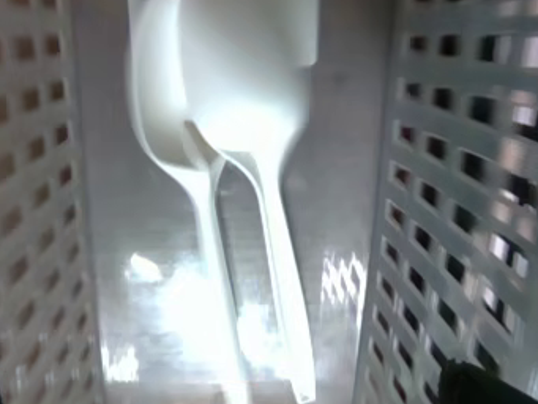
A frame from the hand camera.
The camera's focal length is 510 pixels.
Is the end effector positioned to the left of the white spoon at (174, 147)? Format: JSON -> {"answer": false}
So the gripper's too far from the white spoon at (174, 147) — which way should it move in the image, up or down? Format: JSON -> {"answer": "up"}
